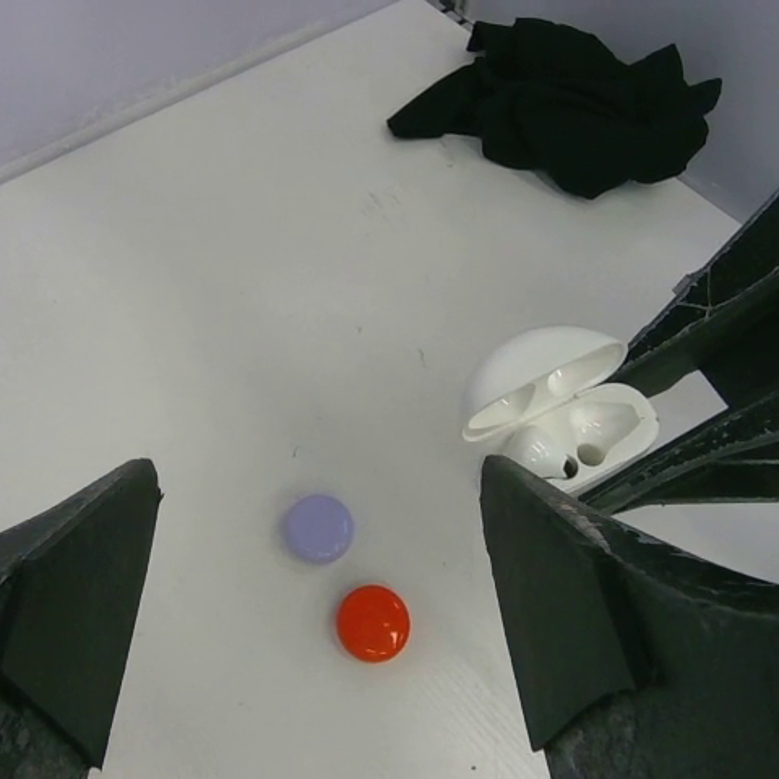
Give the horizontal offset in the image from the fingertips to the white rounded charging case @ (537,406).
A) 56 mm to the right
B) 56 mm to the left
A
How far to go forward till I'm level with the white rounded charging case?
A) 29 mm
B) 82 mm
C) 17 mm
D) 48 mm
C
